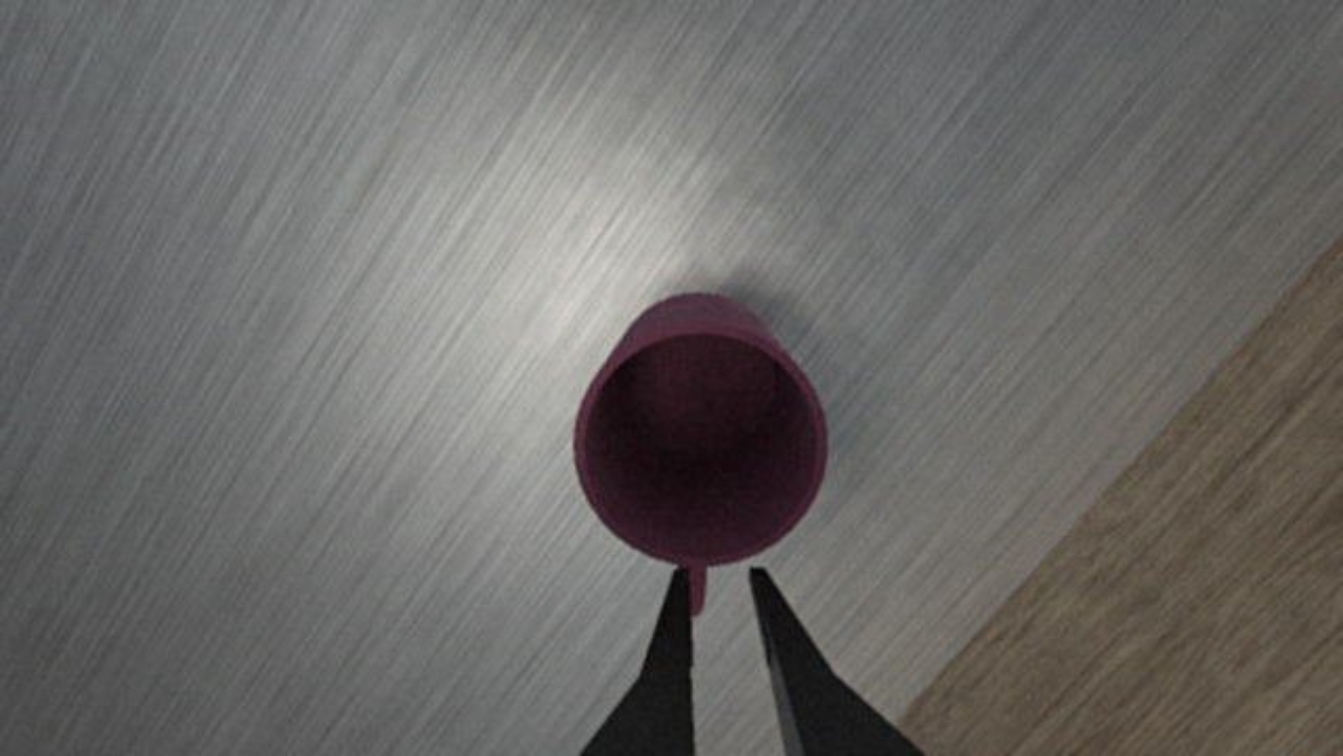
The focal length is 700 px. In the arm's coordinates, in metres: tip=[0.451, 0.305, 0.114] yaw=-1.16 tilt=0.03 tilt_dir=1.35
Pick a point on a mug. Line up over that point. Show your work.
Mug: at (699, 437)
Going straight down, the gripper lands at: (706, 427)
Gap right in the image ≈ -0.003 m
Gap up in the image ≈ -0.004 m
Image right, in the arm's axes = (cos(yaw), sin(yaw)) = (cos(-1.16), sin(-1.16)) = (0.399, -0.917)
Image up, in the arm's axes = (-sin(yaw), cos(yaw)) = (0.917, 0.399)
Move = gap right × image right + gap up × image up = -0.003 × (0.399, -0.917) + (-0.004) × (0.917, 0.399) = (-0.005, 0.001) m
Goal = tip + move = (0.451, 0.305) + (-0.005, 0.001) = (0.446, 0.306) m
Distance to move = √((-0.005)² + 0.001²) = 0.005 m
Lined up before moving (within 0.02 m)? 0.005 < 0.02, so yes
